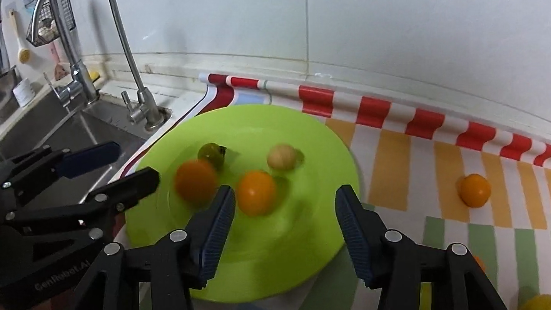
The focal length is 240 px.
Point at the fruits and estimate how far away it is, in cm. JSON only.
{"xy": [257, 193], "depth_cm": 17.8}
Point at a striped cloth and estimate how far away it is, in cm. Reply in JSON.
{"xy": [474, 138], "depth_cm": 22.2}
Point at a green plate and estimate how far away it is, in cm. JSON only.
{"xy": [320, 154], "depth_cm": 22.8}
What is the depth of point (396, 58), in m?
0.237
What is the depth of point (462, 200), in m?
0.181
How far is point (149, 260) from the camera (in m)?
0.064
